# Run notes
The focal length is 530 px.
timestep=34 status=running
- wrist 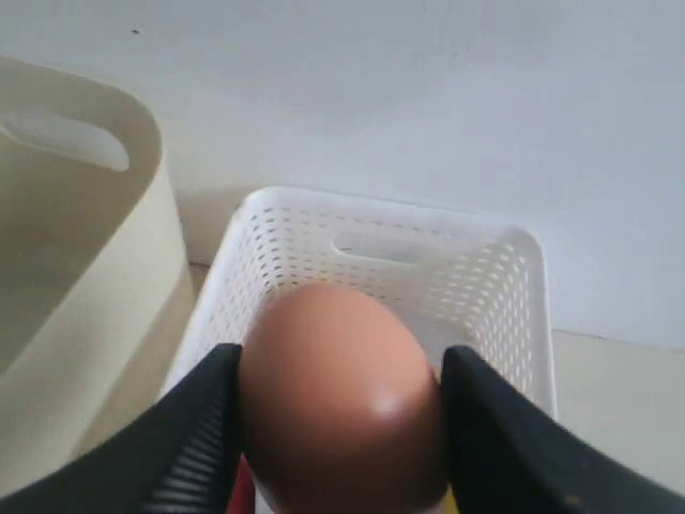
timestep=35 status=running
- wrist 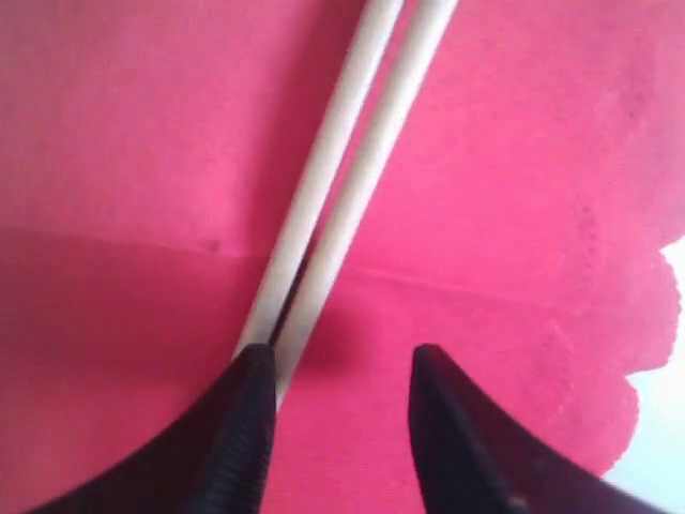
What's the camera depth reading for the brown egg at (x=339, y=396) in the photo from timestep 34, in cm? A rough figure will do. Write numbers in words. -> nine centimetres
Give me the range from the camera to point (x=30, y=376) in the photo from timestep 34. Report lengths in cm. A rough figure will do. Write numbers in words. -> fifteen centimetres
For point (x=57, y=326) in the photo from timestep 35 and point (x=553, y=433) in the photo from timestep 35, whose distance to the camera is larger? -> point (x=553, y=433) in the photo from timestep 35
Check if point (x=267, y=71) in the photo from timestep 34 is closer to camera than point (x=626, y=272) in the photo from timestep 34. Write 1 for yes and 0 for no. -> 1
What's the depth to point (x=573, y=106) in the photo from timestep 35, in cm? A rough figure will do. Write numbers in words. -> thirteen centimetres
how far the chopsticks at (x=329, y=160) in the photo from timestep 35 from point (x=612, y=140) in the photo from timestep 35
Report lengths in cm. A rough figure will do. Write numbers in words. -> seven centimetres
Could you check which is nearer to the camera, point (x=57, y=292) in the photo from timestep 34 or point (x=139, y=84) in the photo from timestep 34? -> point (x=139, y=84) in the photo from timestep 34
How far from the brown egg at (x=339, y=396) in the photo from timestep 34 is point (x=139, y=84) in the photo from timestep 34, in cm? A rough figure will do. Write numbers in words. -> nineteen centimetres
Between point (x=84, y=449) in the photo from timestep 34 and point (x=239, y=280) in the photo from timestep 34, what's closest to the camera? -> point (x=84, y=449) in the photo from timestep 34
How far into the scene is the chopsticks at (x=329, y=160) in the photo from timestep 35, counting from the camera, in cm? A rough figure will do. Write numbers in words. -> twelve centimetres
